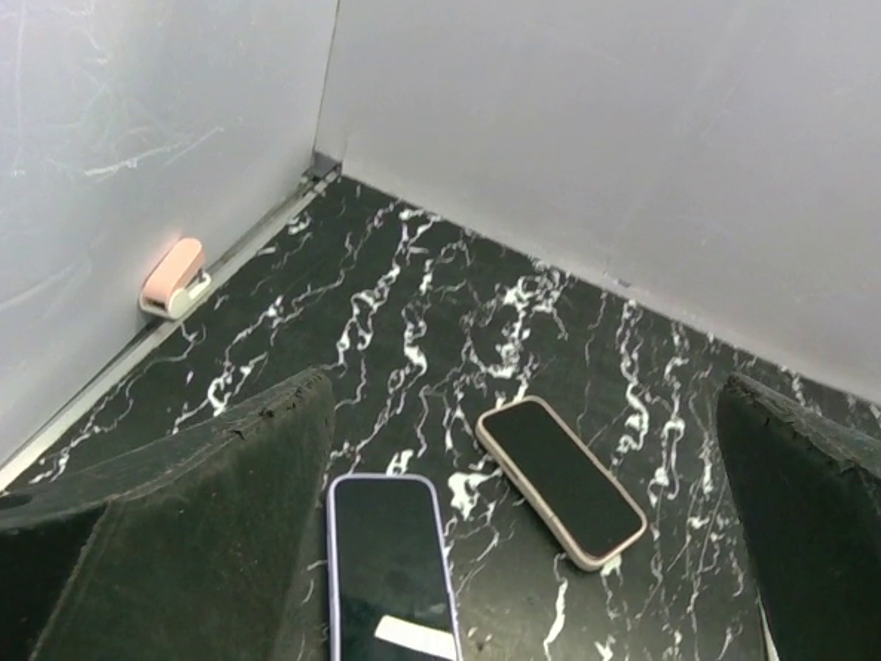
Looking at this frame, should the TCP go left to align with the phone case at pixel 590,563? No
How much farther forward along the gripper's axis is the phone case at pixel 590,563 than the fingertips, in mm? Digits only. 74
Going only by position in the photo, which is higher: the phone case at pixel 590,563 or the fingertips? The fingertips
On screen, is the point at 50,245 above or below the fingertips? Above
